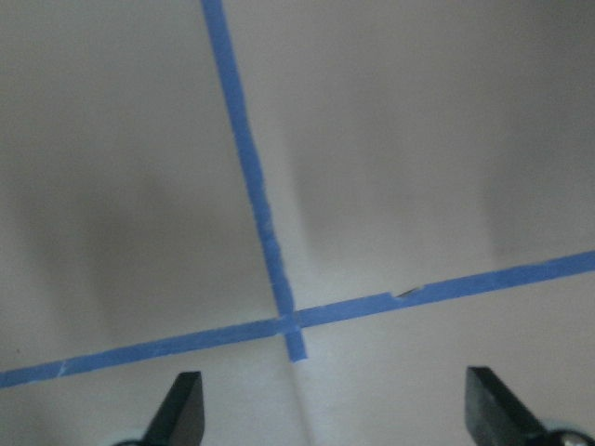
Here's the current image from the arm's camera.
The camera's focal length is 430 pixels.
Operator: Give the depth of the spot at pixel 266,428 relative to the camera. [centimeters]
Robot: About 24.4 cm.
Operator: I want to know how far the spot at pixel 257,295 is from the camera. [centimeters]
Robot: About 23.0 cm.
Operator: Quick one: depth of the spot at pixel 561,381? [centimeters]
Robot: About 21.8 cm.
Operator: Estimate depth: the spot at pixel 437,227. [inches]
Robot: About 8.3 in.
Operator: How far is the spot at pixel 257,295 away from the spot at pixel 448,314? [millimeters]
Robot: About 98 mm.
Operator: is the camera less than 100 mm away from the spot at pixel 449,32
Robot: No.
